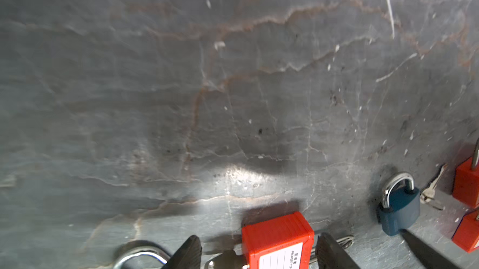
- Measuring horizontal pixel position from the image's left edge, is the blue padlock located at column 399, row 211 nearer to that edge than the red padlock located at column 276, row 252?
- no
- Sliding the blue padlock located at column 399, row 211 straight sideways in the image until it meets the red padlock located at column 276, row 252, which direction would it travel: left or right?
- left
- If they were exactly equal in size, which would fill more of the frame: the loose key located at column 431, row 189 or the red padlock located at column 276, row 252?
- the red padlock
